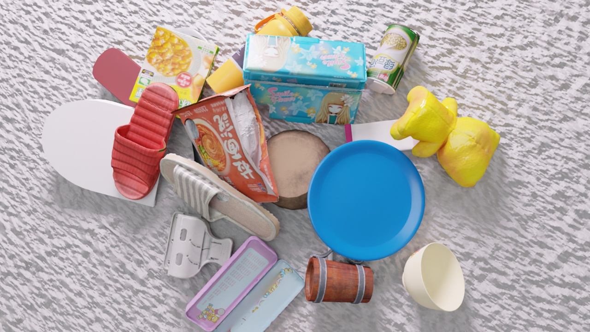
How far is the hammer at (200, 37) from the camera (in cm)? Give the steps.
Edges: (180, 27), (201, 162)
Actual size across the line of sight ≈ 29.1 cm
Size in the image = √((201 − 180)² + (162 − 27)²) = 137 px
Focal length ≈ 420 px
Depth = focal length × actual size / size in the image = 420 × 29.1 / 137 = 89.2 cm
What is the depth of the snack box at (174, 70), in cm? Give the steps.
Edges: (164, 27), (135, 102)
Actual size across the line of sight ≈ 16.6 cm
Size in the image = √((164 − 135)² + (102 − 27)²) = 80 px
Depth = focal length × actual size / size in the image = 420 × 16.6 / 80 = 87.2 cm
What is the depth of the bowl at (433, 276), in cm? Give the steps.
Edges: (434, 242), (434, 309)
Actual size across the line of sight ≈ 12.2 cm
Size in the image = 309 − 242 = 67 px
Depth = focal length × actual size / size in the image = 420 × 12.2 / 67 = 76.5 cm
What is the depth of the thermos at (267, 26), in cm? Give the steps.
Edges: (209, 87), (303, 13)
Actual size across the line of sight ≈ 24.1 cm
Size in the image = √((303 − 209)² + (87 − 13)²) = 120 px
Depth = focal length × actual size / size in the image = 420 × 24.1 / 120 = 84.3 cm
